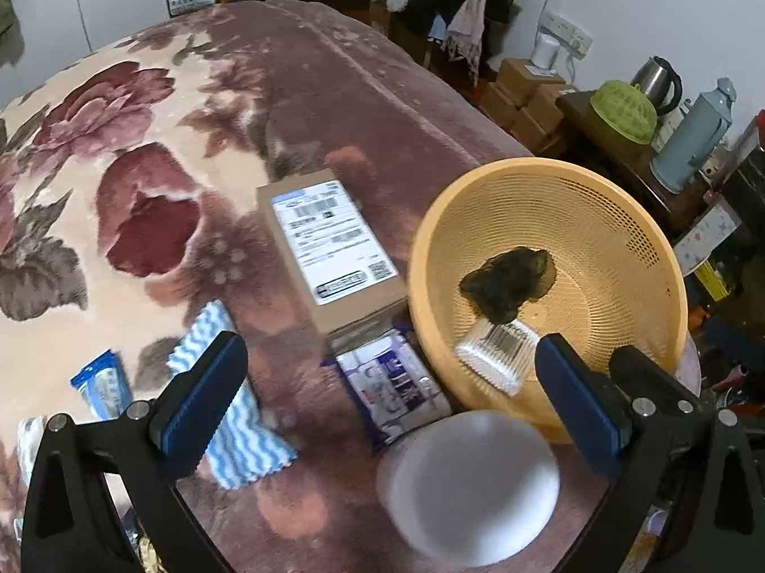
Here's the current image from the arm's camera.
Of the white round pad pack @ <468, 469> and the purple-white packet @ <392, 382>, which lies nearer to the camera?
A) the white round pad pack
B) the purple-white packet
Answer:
A) the white round pad pack
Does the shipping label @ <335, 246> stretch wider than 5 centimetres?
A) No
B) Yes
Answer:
B) Yes
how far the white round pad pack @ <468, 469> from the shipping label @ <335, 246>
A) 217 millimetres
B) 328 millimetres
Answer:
A) 217 millimetres
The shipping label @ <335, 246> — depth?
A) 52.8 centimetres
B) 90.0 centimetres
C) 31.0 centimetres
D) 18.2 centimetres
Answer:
C) 31.0 centimetres
